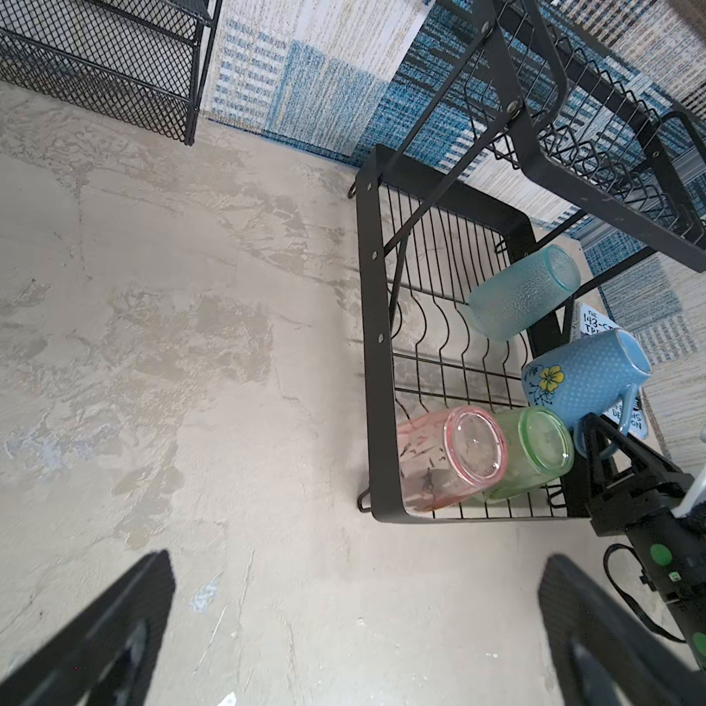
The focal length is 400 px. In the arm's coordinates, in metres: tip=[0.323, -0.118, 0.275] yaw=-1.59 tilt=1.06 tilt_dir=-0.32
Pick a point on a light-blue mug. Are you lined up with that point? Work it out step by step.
Light-blue mug: pixel (581, 378)
Spot straight below the gripper: (192, 586)
Gap right in the image ~ 0.336 m
Gap up in the image ~ 0.178 m
Image right, in the arm's axes = (cos(yaw), sin(yaw)) = (cos(-1.59), sin(-1.59)) = (-0.019, -1.000)
Image up, in the arm's axes = (-sin(yaw), cos(yaw)) = (1.000, -0.019)
Move = gap right * image right + gap up * image up = 0.336 * (-0.019, -1.000) + 0.178 * (1.000, -0.019) = (0.172, -0.339) m
Target = tip + move = (0.323, -0.118) + (0.172, -0.339) = (0.495, -0.457) m
Length of the move = sqrt(0.172**2 + (-0.339)**2) = 0.380 m
Lined up (within 0.02 m)? 0.380 >= 0.02, so no
